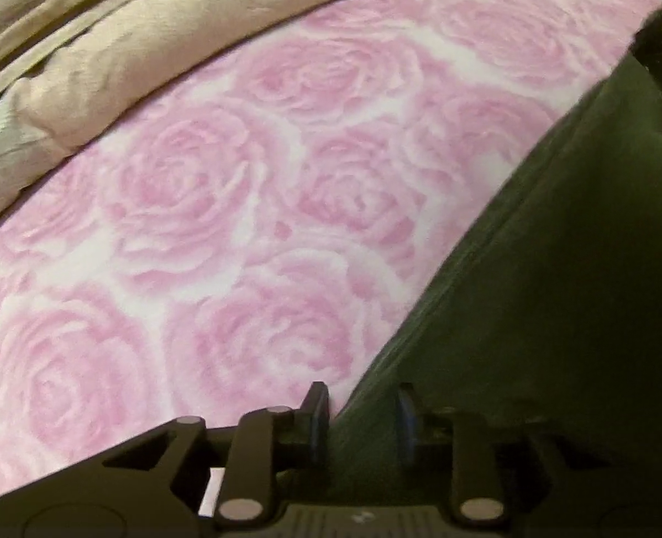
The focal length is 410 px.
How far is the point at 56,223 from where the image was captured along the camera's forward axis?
24.4cm

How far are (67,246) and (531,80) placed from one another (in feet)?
1.143

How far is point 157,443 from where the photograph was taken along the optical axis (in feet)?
0.272

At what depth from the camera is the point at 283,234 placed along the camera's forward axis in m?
0.215

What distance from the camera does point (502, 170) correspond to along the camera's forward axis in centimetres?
22.1

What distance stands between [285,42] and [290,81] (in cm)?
6.2

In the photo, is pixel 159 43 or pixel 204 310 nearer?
pixel 204 310

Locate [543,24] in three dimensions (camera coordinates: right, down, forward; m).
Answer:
(0.198, -0.243, 0.307)

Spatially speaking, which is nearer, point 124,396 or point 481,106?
point 124,396

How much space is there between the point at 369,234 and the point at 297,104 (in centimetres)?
11.8

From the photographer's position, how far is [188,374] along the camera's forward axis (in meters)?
0.185

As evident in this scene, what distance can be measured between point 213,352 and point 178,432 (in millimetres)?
102

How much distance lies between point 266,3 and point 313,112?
0.131 metres

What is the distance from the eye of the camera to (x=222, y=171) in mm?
242

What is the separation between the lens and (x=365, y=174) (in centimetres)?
22.8

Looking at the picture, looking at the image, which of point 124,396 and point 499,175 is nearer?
point 124,396

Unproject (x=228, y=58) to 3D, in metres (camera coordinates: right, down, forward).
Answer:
(-0.087, -0.175, 0.302)

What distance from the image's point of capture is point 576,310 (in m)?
0.149

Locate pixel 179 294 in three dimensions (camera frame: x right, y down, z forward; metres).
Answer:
(-0.080, 0.013, 0.206)

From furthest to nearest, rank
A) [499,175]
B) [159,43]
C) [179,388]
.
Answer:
1. [159,43]
2. [499,175]
3. [179,388]

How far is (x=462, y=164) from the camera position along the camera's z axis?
0.225 metres

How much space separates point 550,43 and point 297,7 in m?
0.226

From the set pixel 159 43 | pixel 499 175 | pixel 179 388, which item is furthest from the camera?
pixel 159 43
